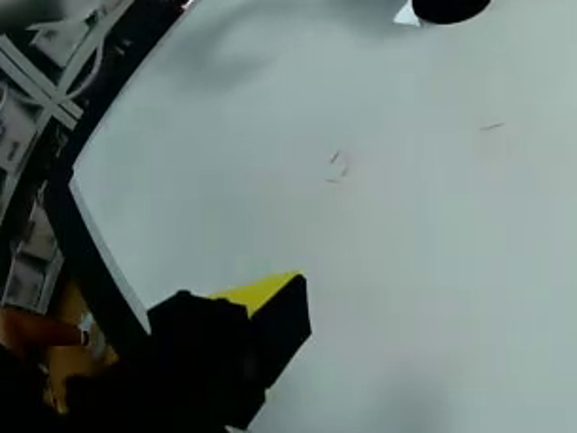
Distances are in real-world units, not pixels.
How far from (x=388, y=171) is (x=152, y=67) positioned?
433 millimetres

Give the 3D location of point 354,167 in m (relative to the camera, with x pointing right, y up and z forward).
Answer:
(0.052, 0.039, 0.308)

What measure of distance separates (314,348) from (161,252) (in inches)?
7.61

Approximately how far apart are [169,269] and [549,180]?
0.339m

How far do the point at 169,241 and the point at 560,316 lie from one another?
34.3 centimetres

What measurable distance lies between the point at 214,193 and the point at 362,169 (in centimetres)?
15.1

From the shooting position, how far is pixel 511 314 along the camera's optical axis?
0.695 feet

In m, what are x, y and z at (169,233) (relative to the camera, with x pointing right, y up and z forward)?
(-0.124, -0.021, 0.396)

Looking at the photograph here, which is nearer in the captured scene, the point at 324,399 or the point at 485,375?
the point at 485,375

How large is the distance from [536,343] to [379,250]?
4.84 inches

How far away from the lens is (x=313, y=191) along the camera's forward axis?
0.321 m

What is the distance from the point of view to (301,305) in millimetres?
106

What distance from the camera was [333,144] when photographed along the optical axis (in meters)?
0.326

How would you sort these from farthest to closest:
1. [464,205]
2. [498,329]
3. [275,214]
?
[275,214], [464,205], [498,329]

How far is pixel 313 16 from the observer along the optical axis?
40.8cm

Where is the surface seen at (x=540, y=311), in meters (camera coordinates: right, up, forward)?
(0.144, -0.064, 0.202)

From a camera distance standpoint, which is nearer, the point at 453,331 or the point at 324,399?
the point at 453,331

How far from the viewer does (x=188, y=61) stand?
0.505 meters

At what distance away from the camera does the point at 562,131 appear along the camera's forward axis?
224mm

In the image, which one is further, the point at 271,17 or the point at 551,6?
the point at 271,17

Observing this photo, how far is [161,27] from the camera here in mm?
601

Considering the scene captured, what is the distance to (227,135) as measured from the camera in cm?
40.0

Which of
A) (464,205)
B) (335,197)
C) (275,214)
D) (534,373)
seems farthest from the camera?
(275,214)
